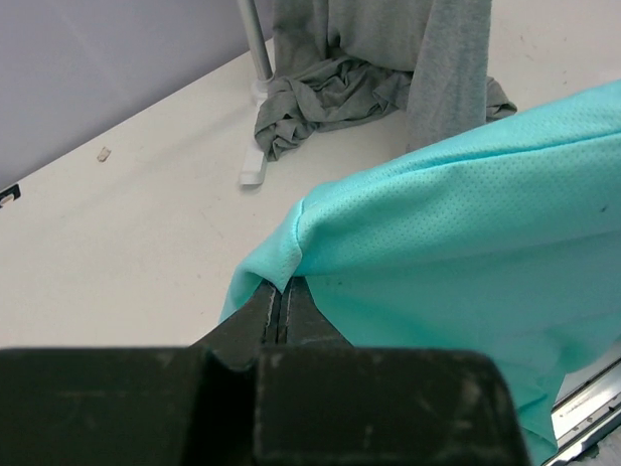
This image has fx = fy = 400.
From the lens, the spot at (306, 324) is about 9.3 cm away.
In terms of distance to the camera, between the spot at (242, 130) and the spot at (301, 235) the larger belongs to the spot at (242, 130).
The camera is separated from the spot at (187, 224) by 56.7 cm.
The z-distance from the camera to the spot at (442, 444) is 3.0 cm.
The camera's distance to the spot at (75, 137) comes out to 67.6 cm.
